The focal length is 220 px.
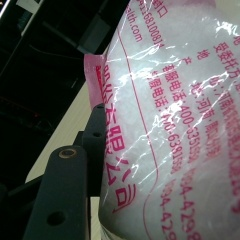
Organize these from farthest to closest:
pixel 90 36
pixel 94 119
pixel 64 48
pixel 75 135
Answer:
pixel 64 48 > pixel 90 36 > pixel 75 135 > pixel 94 119

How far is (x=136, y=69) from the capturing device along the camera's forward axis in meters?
0.09

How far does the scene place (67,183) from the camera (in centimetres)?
6.1

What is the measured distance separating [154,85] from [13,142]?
155.2cm

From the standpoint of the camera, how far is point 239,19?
0.08 meters

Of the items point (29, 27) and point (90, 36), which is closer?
point (29, 27)

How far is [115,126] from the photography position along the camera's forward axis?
0.272 feet

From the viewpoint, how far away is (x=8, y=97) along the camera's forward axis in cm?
180.3

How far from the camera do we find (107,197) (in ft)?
0.26

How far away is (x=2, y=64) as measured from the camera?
1724 millimetres

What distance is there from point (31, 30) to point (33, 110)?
0.94 metres

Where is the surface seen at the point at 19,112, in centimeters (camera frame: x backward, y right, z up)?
(-184.9, -83.3, 6.2)

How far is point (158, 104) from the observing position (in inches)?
3.15

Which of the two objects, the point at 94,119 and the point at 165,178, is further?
the point at 94,119

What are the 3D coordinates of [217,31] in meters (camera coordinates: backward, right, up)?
(-0.079, 0.037, 0.033)

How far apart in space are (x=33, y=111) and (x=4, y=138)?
20.11 inches

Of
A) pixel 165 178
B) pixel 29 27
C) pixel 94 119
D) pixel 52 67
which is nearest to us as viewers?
pixel 165 178

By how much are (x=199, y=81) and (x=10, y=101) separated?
196.6 cm

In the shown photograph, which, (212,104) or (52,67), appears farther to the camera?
(52,67)

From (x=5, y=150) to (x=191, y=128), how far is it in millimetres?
1595

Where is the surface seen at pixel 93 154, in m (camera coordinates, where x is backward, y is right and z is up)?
(-0.085, -0.010, -0.013)

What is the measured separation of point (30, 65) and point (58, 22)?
0.40 meters

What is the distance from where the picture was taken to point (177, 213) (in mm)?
60
